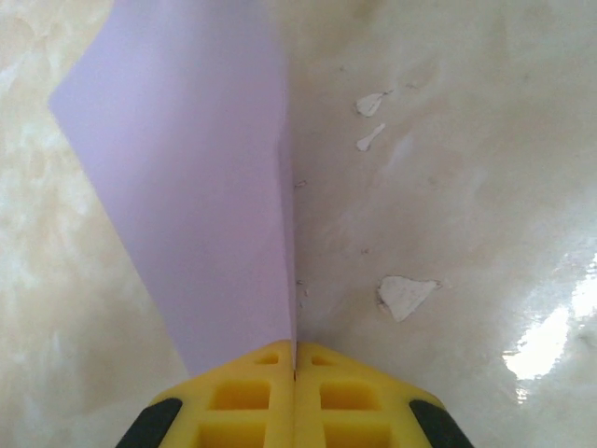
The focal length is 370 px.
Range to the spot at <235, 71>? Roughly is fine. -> 12 centimeters from the camera.
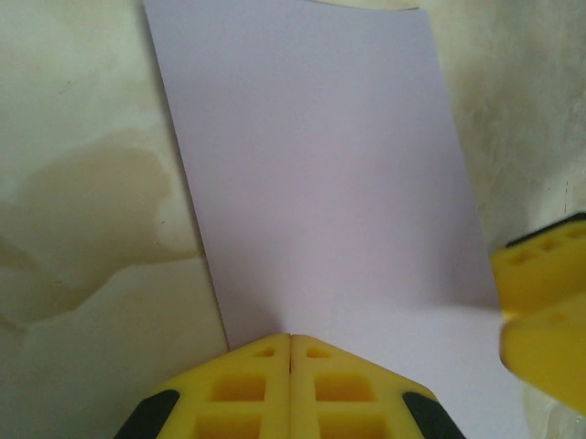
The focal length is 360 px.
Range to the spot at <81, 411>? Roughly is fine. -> 7 centimeters from the camera.
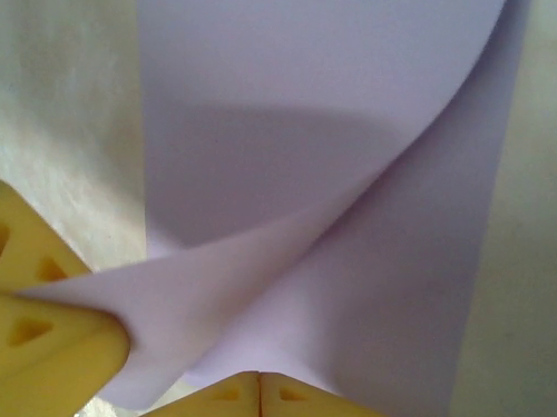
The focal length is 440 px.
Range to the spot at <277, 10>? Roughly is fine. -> 9 centimeters from the camera.
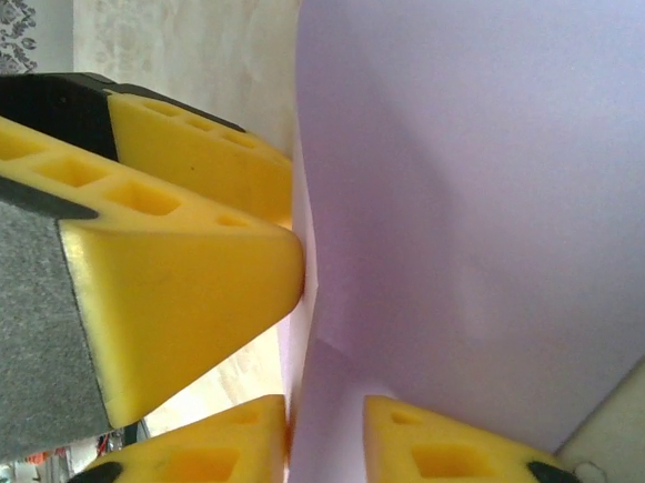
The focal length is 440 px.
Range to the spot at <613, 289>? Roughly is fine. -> 6 centimeters from the camera.
